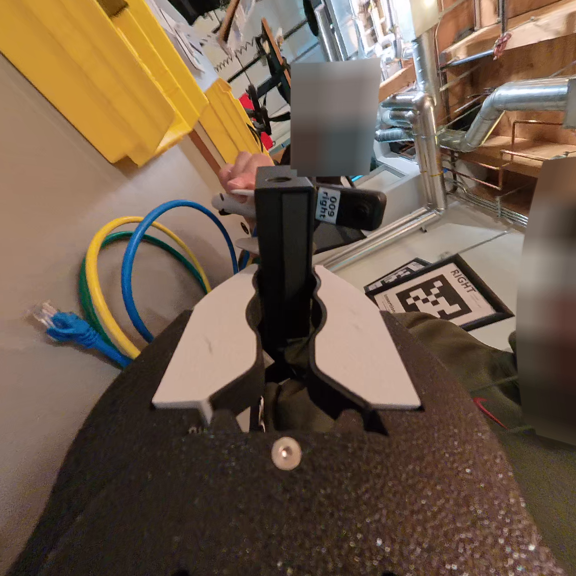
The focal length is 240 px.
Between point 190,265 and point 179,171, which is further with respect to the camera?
point 179,171

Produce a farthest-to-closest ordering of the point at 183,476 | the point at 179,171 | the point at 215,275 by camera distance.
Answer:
the point at 179,171 > the point at 215,275 > the point at 183,476

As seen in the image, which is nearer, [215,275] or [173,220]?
[173,220]

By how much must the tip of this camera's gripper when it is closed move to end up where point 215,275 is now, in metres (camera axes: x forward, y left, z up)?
(0.233, 0.112, 0.009)

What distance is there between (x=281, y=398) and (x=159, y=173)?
0.384 metres

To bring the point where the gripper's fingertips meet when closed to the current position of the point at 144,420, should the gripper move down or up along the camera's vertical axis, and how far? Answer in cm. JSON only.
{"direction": "down", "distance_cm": 4.2}

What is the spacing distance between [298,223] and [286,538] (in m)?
0.093

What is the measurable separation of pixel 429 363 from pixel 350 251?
431.1 cm

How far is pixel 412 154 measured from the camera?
14.035 ft

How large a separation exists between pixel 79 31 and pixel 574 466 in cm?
60.0

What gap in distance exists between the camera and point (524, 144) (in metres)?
2.912

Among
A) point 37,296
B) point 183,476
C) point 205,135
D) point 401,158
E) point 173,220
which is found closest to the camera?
point 183,476

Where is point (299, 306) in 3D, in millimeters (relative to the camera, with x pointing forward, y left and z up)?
(124, -6, -10)

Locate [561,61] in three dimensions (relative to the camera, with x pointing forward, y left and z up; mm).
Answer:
(2283, -2584, 2139)

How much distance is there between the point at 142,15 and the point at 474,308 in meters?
0.902

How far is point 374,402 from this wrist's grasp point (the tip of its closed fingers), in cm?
9.3

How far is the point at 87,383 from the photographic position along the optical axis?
16.2cm

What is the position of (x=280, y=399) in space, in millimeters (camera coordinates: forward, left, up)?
(367, 12, -169)

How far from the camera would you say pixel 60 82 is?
0.750 feet

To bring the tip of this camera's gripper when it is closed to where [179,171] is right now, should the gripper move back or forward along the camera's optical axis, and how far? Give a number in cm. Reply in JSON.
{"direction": "forward", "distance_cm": 28.4}

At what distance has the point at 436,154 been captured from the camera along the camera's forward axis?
3162 mm

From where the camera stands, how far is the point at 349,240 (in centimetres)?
132.6

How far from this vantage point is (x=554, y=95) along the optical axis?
173.7cm

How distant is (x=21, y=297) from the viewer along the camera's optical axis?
15.1cm

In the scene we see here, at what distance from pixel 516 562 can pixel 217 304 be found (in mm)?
93

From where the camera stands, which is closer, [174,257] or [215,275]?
[174,257]

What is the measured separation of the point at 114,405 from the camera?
0.062 metres
